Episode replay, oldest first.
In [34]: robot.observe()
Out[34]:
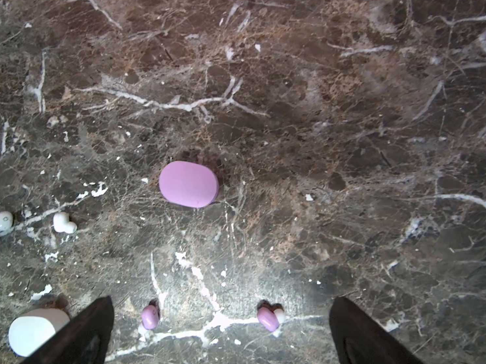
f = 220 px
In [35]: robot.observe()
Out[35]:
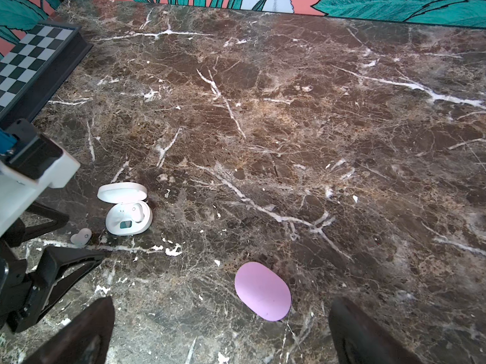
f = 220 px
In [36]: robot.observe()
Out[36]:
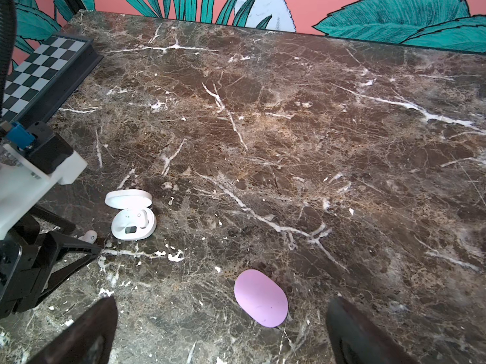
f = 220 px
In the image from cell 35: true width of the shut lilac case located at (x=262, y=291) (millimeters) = 41
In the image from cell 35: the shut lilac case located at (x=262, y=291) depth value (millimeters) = 221
